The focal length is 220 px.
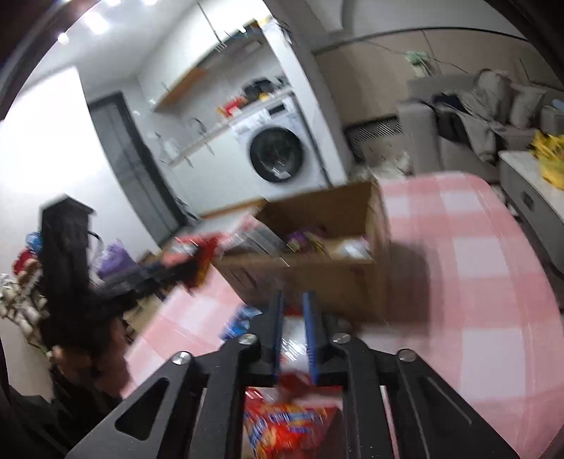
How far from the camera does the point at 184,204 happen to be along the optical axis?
10.098ft

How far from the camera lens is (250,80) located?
2112 mm

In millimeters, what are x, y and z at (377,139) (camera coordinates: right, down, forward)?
(948, -1139, 2050)

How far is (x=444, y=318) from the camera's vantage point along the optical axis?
0.224 meters

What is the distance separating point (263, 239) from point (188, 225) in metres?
3.278

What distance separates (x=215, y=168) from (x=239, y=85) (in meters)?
1.175

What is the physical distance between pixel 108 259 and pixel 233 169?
1.715 m

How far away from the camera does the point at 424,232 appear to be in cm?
36.5

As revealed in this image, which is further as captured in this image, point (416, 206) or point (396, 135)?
point (396, 135)

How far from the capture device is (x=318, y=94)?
166.3 cm

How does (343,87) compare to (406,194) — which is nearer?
(406,194)

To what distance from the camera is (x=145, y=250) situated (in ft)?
5.890

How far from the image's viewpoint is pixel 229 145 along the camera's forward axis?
2.204m

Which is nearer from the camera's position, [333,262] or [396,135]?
[333,262]

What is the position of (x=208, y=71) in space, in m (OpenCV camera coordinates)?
(-1.160, -2.418, 2.154)

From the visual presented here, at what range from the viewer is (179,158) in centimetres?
265.7

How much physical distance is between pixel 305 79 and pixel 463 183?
5.655 ft
